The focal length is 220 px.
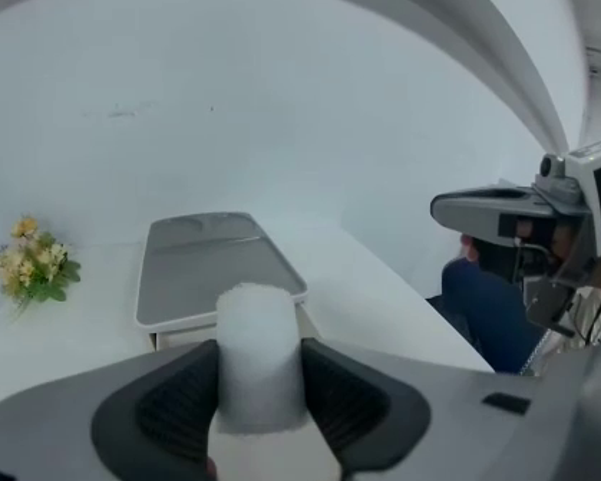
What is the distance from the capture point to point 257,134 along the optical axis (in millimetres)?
414

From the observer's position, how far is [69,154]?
0.827ft

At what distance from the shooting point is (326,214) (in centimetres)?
59.6

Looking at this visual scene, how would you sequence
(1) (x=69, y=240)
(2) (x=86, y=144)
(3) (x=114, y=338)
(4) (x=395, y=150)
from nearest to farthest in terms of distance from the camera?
(3) (x=114, y=338), (2) (x=86, y=144), (1) (x=69, y=240), (4) (x=395, y=150)

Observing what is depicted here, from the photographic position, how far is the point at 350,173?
1.845 feet

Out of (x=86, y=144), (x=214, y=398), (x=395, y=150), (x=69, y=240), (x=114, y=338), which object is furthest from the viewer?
(x=395, y=150)

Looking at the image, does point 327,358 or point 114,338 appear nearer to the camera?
point 327,358

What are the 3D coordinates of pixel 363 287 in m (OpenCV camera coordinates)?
(0.122, 0.090, 0.416)

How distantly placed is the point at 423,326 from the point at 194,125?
55.4 centimetres

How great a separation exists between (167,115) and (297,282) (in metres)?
0.377

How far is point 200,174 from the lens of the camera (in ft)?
1.315

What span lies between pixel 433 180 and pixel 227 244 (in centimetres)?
75.2

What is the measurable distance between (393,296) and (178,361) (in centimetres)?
40.9

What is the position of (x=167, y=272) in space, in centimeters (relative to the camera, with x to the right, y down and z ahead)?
(-16.7, 4.1, 23.8)

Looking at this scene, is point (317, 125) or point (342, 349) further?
point (317, 125)

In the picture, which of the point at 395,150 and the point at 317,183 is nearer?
the point at 317,183

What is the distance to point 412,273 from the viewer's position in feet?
3.219

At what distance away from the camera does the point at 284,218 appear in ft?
1.790

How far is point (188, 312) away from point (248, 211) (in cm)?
33.0

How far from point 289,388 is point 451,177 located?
0.946 metres

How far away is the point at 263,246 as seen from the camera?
33.3 centimetres

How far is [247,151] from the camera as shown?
1.387 feet

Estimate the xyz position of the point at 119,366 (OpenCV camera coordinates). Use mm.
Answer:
(-69, 52, 60)
